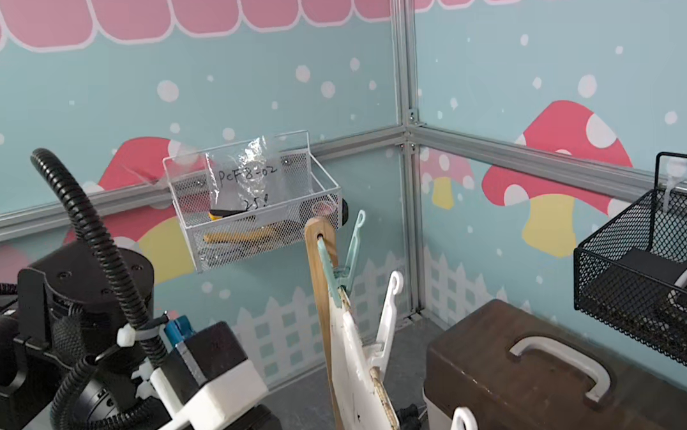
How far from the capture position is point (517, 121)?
69.3cm

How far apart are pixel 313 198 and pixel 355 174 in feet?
0.692

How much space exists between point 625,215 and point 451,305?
1.821ft

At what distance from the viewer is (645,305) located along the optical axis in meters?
0.385

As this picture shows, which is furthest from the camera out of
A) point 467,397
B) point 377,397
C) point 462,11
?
point 462,11

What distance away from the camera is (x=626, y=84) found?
0.527 metres

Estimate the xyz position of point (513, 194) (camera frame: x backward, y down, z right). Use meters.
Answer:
(-0.733, -0.033, 0.303)

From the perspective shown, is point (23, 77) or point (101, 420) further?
point (23, 77)

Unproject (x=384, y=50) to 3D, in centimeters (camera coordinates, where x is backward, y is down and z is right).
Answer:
(-87.3, -30.1, 8.6)

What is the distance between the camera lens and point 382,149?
92.6cm

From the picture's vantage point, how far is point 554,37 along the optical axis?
0.603 meters

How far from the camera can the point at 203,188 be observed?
2.442 feet

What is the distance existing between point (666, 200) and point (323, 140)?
58.0 cm

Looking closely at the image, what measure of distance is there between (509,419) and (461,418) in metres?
0.394

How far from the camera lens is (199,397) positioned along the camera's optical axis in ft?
0.713

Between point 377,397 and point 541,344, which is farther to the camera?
point 541,344

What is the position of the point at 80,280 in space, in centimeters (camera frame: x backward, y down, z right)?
(-28.3, 3.9, -16.2)

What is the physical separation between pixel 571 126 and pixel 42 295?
0.635 meters

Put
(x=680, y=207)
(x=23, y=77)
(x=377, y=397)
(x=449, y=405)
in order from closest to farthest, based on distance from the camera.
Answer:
(x=377, y=397) < (x=680, y=207) < (x=449, y=405) < (x=23, y=77)

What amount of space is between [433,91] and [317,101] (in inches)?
9.15

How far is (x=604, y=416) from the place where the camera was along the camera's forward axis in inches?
17.54

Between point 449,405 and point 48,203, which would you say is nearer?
point 449,405

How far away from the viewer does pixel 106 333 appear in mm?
279
